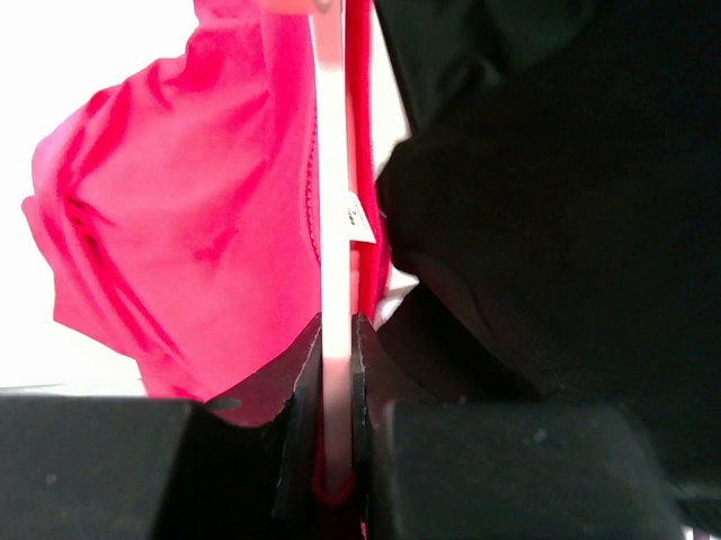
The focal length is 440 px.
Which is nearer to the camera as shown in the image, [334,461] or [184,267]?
[334,461]

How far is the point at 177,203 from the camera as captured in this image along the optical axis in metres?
0.32

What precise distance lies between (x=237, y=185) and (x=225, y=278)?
0.07m

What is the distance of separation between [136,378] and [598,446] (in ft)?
1.28

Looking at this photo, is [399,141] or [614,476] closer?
[614,476]

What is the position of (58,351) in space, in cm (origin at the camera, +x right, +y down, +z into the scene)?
(-24.5, 6.0, 35.3)

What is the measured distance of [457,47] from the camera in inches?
13.33

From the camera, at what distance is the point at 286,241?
12.63 inches

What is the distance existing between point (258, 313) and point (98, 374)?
0.500 feet

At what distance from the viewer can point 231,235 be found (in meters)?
0.33

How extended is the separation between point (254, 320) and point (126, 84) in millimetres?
200

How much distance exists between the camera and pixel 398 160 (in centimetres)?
32.3

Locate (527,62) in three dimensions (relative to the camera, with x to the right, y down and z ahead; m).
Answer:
(0.129, -0.166, 0.338)

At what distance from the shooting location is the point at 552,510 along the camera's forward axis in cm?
3.0

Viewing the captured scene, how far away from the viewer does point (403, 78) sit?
0.34 metres

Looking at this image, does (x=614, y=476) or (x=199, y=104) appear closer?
(x=614, y=476)

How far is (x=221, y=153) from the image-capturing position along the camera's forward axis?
324mm
